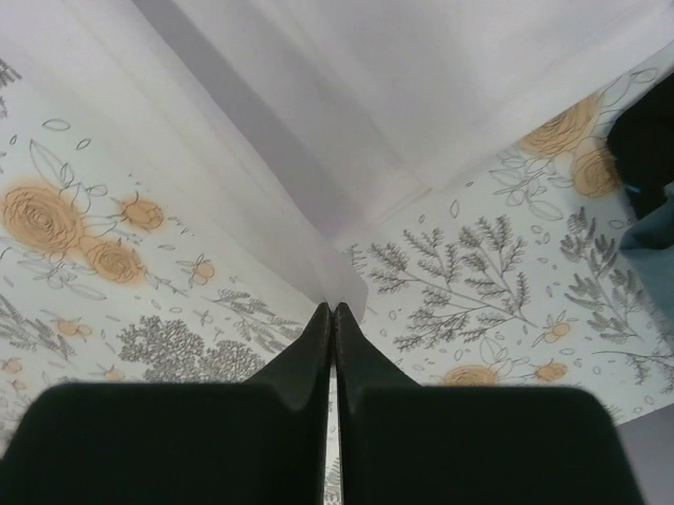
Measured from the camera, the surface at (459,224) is 8.7 in away.
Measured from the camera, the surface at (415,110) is 7.5 in away.
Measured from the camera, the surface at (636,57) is 7.0 in away.
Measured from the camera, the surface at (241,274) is 9.4 in away.
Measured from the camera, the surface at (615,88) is 7.2 in away.
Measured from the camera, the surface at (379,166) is 8.0 in away.
